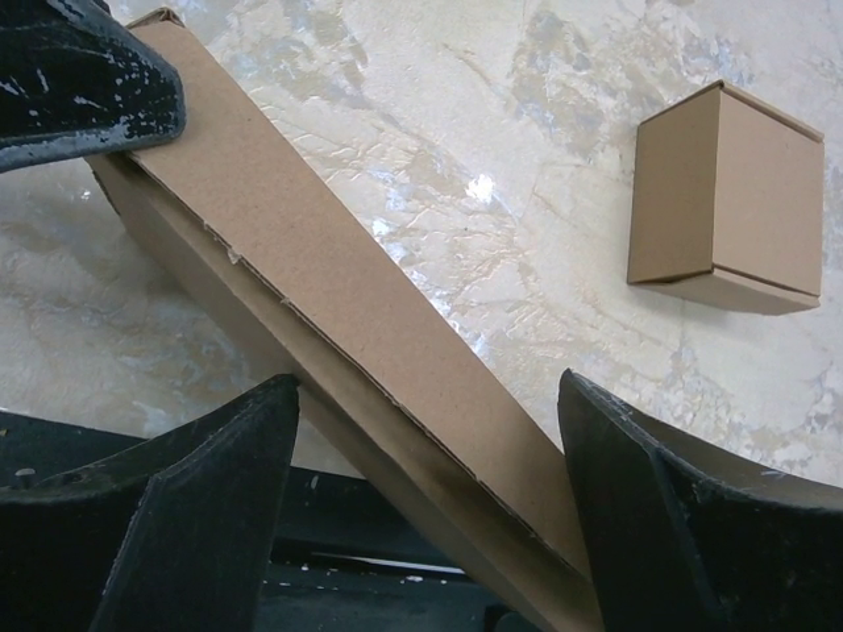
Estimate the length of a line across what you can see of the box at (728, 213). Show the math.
Physical size ≈ 13.0 cm
Opposite edges: (722, 306), (737, 88)
Size in the image = √((737 − 722)² + (306 − 88)²) = 219 px
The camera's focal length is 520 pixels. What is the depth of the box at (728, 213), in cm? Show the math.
Depth = focal length × physical size ÷ size in the image = 520 × 13.0 ÷ 219 = 30.9 cm
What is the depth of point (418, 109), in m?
0.28
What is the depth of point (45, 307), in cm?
20.3
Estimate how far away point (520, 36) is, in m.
0.31
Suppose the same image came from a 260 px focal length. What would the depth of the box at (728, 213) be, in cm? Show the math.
Depth = focal length × physical size ÷ size in the image = 260 × 13.0 ÷ 219 = 15.4 cm
